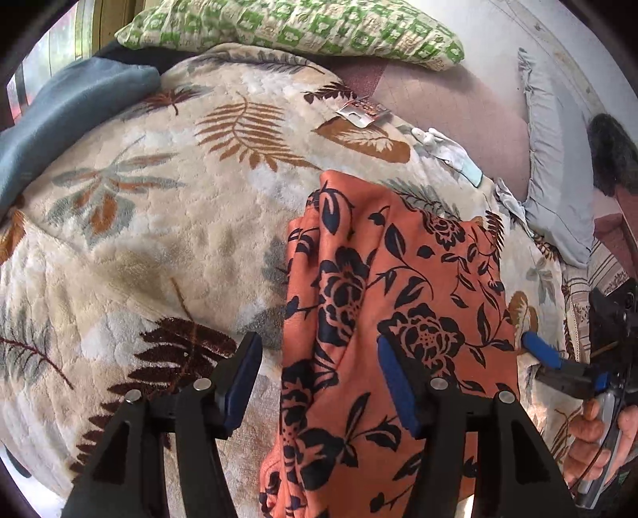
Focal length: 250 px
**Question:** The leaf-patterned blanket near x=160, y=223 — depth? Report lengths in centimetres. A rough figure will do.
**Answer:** Somewhere near 17 centimetres.

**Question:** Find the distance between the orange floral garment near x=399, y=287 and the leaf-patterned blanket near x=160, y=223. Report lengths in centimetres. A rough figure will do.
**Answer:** About 19 centimetres apart.

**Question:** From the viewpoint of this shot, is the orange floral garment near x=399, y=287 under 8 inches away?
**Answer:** Yep.

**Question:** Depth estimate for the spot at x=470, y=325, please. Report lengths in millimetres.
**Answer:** The depth is 176 millimetres.

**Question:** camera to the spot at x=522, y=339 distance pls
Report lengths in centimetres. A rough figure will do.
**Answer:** Around 28 centimetres.

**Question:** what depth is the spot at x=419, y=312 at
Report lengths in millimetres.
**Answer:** Approximately 162 millimetres.

